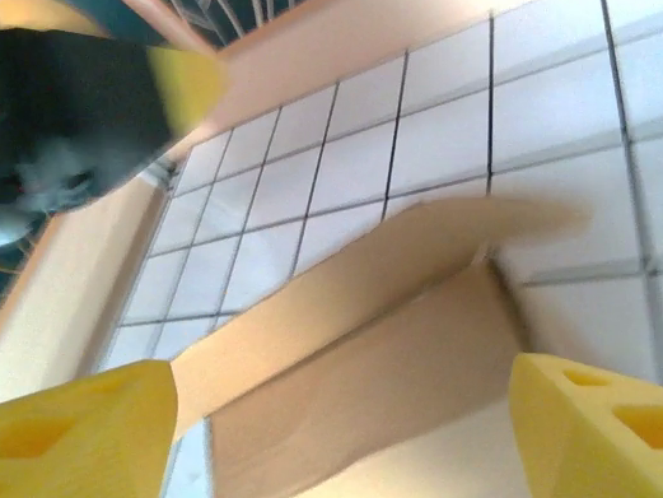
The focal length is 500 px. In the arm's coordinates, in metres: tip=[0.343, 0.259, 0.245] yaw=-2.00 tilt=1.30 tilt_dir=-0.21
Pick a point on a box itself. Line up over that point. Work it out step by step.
Box itself: pixel (359, 384)
Going straight down, the gripper lands: below the picture
Offset right in the picture ≈ -0.051 m
Offset up in the picture ≈ 0.038 m
Picture right, in the arm's axes = (cos(yaw), sin(yaw)) = (cos(-2.00), sin(-2.00)) = (-0.416, -0.909)
Picture up, in the arm's axes = (-sin(yaw), cos(yaw)) = (0.909, -0.416)
Move = offset right · picture right + offset up · picture up = -0.051 · (-0.416, -0.909) + 0.038 · (0.909, -0.416) = (0.056, 0.031) m
Goal = tip + move = (0.343, 0.259) + (0.056, 0.031) = (0.399, 0.290) m
Length of the move = √(0.056² + 0.031²) = 0.064 m
Lined up before the move (within 0.02 m)? 0.064 ≥ 0.02, so no
